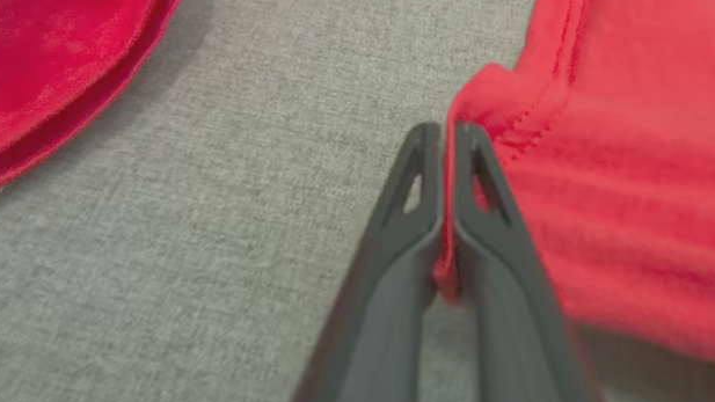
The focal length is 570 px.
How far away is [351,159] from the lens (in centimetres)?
14.4

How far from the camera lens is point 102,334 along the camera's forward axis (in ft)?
0.402

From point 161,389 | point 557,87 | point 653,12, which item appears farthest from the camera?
point 653,12

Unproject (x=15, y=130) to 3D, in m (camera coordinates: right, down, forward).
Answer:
(-0.073, -0.016, 0.129)

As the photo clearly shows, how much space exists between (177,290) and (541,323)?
0.083 metres

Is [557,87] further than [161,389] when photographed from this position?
Yes

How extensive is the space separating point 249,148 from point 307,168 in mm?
15

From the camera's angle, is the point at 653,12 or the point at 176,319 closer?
the point at 176,319

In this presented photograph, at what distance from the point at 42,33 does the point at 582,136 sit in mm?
132

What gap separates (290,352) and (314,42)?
88 millimetres

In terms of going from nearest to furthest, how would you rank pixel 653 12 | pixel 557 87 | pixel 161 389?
pixel 161 389, pixel 557 87, pixel 653 12

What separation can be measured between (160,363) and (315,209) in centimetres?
4.4

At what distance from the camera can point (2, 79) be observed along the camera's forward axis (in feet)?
0.447

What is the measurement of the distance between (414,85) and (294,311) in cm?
7.0

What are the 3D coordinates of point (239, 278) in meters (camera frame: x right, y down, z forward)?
(-0.025, 0.016, 0.128)

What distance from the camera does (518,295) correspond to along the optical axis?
0.071 m

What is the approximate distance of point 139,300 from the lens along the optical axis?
126mm

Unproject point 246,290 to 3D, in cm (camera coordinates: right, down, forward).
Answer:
(-2.3, 1.8, 12.7)

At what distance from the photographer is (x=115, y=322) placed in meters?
0.124

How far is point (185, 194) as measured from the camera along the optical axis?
0.138 meters

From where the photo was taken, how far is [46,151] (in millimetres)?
133

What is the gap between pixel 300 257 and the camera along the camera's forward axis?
5.15 inches
